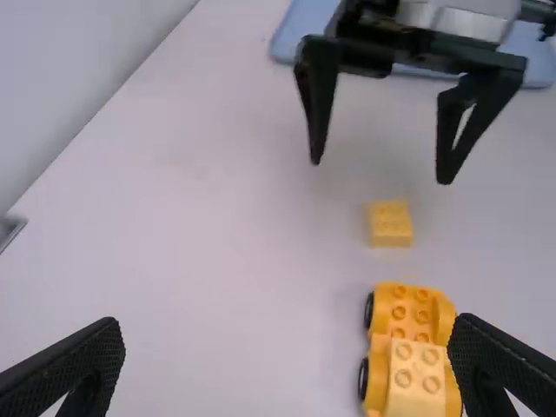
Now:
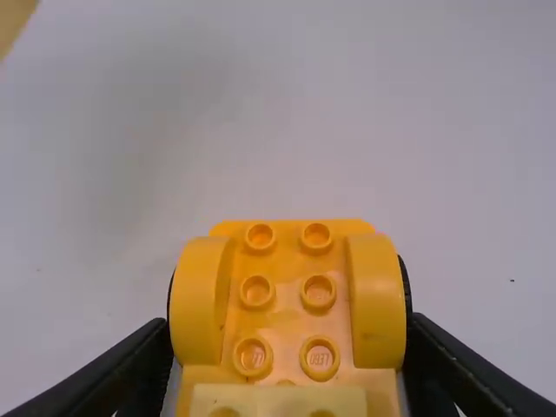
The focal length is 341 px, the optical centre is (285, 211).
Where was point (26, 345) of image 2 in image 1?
[291, 311]
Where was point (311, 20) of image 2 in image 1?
[425, 159]
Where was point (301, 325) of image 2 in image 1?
[418, 329]
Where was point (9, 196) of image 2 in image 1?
[268, 237]
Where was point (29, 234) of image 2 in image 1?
[282, 259]
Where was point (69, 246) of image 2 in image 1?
[302, 270]
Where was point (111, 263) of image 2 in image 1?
[323, 283]
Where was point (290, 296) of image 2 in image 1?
[414, 318]
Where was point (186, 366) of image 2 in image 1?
[374, 333]
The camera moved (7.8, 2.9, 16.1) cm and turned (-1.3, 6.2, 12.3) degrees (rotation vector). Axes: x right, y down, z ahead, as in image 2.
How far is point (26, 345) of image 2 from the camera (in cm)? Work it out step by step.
Same point in image 1: (291, 311)
Lens distortion: small
Without the rotation = (291, 311) rotated by (1.3, -6.2, -12.3) degrees = (275, 303)
Parallax in x = 275 - 26 = 249 px
Pixels from centre = 275 - 285 = -10 px
Depth = (focal length × move right - pixels from centre × move ahead) / parallax = (341 × 7.8 - (-10) × 16.1) / 249 = (2659.8 - (-161)) / 249 = 2820.8 / 249 = 11.3 cm
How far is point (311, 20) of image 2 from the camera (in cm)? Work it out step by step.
Same point in image 1: (425, 159)
Lens distortion: small
Without the rotation = (425, 159) rotated by (1.3, -6.2, -12.3) degrees = (370, 129)
Parallax in y = 129 - 20 = 109 px
Pixels from centre = 129 - 211 = -82 px
Depth = (focal length × move down - pixels from centre × move ahead) / parallax = (341 × 2.9 - (-82) × 16.1) / 109 = (988.9 - (-1320.2)) / 109 = 2309.1 / 109 = 21.2 cm
